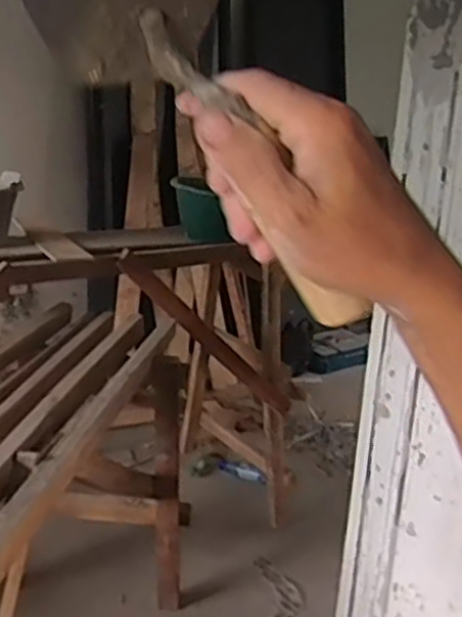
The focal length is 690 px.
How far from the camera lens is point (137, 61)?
31.0 cm

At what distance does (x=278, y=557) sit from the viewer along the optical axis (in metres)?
2.462

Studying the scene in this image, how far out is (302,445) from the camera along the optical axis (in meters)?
2.874

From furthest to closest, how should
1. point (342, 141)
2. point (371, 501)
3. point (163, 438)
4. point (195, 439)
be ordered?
1. point (195, 439)
2. point (163, 438)
3. point (371, 501)
4. point (342, 141)

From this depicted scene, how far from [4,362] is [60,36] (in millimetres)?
1432

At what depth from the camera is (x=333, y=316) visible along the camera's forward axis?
1.161 ft

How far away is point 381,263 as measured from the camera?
0.290 m

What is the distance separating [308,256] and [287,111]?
6.3 centimetres

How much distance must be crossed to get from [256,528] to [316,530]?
0.217 meters

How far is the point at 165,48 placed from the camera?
306mm

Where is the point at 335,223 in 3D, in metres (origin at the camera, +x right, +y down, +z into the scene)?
(0.043, -0.035, 0.281)

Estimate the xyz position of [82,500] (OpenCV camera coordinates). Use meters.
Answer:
(-0.389, 0.497, 1.927)

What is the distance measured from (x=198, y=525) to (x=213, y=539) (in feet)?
0.225

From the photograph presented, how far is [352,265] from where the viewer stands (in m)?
0.289

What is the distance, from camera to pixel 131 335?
183.6 cm

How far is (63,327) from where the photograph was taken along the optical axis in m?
1.907

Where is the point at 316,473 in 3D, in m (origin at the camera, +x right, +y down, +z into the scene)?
(0.330, 0.616, 2.730)

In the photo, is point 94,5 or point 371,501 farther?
point 371,501

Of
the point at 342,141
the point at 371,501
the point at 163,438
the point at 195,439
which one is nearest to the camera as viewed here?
the point at 342,141

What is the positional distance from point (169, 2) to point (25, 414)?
3.702ft

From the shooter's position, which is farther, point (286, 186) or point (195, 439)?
point (195, 439)

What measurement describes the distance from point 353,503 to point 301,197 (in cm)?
105.4

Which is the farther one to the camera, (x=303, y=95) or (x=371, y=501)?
(x=371, y=501)
